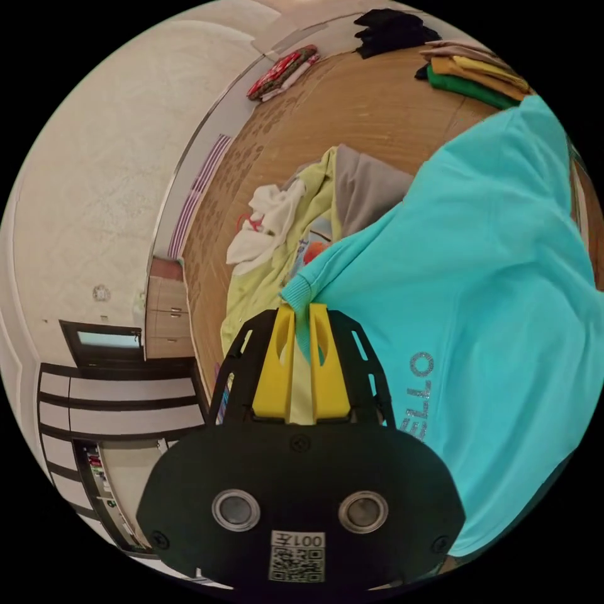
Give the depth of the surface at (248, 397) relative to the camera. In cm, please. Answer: Around 6.5 centimeters.
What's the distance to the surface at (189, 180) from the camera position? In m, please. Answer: Around 1.170 meters.
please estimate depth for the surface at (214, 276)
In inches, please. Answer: Around 30.0 inches.
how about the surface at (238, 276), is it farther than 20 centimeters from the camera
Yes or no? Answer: Yes.
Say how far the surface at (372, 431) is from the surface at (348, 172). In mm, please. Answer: Around 314 millimeters.
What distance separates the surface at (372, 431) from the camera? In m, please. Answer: Around 0.048 meters.
